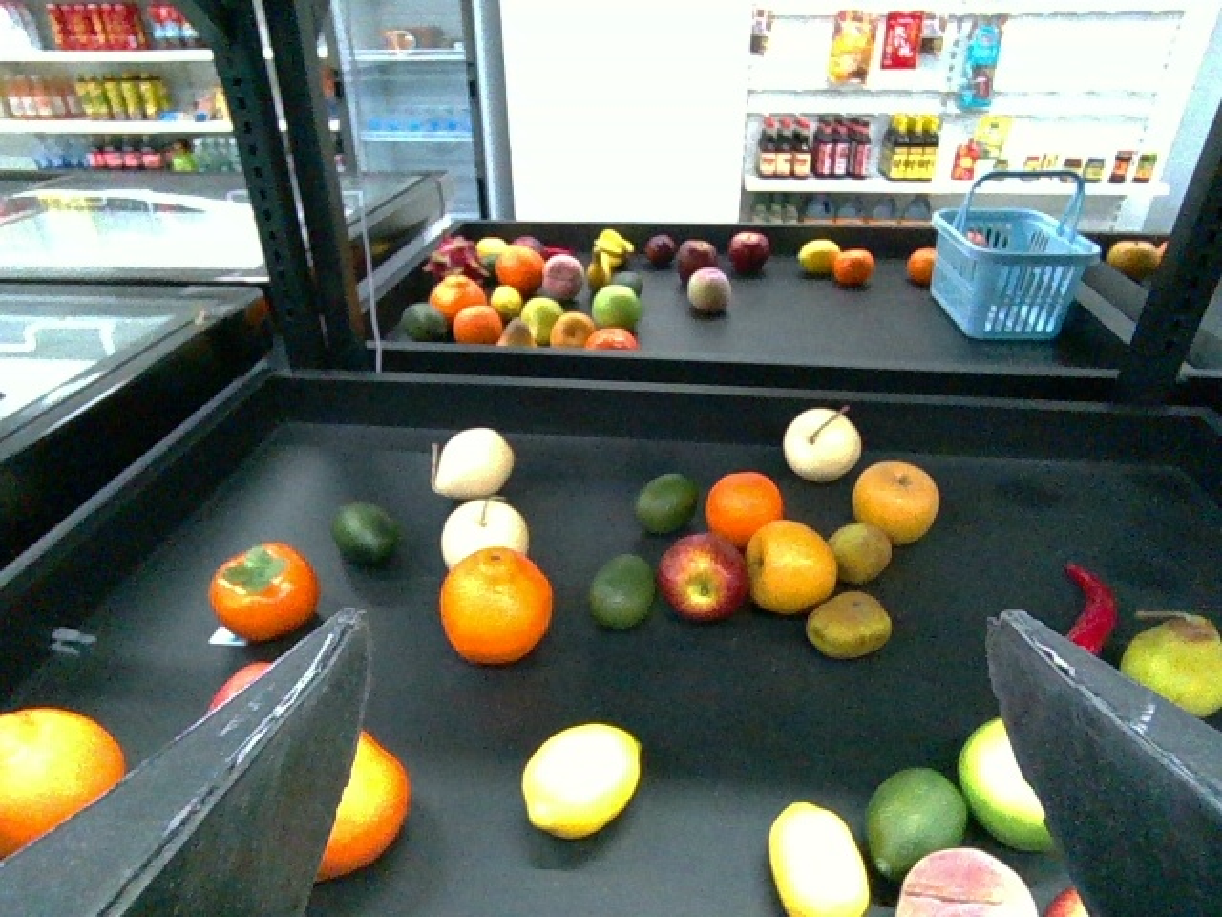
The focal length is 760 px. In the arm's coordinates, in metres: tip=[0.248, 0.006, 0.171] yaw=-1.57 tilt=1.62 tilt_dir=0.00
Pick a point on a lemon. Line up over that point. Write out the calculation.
Lemon: pixel (583, 774)
Going straight down, the gripper lands: below the image
Gap right in the image ≈ -0.037 m
Gap up in the image ≈ 0.272 m
Image right, in the arm's axes = (cos(yaw), sin(yaw)) = (cos(-1.57), sin(-1.57)) = (0.001, -1.000)
Image up, in the arm's axes = (-sin(yaw), cos(yaw)) = (1.000, 0.001)
Move = gap right × image right + gap up × image up = -0.037 × (0.001, -1.000) + 0.272 × (1.000, 0.001) = (0.272, 0.037) m
Target = tip + move = (0.248, 0.006) + (0.272, 0.037) = (0.520, 0.043) m
Length of the move = √(0.272² + 0.037²) = 0.275 m
Lined up before moving (within 0.02 m)? 0.275 ≥ 0.02, so no
